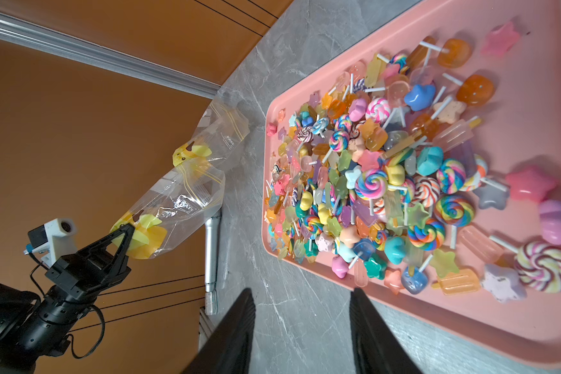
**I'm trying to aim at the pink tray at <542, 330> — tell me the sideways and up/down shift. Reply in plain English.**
The planar move that aligns the end effector with the pink tray is 15.3 cm right and 5.6 cm down.

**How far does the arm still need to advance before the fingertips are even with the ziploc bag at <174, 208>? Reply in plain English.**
For the fingertips to be even with the ziploc bag at <174, 208>, the arm must advance 27.7 cm.

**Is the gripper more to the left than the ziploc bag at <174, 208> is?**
No

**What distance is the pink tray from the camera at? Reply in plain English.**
The distance between the lens and the pink tray is 13.8 cm.

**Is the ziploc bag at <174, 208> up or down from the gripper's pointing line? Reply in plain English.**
In gripper coordinates, pointing straight at the ziploc bag at <174, 208> requires the gripper to move down.

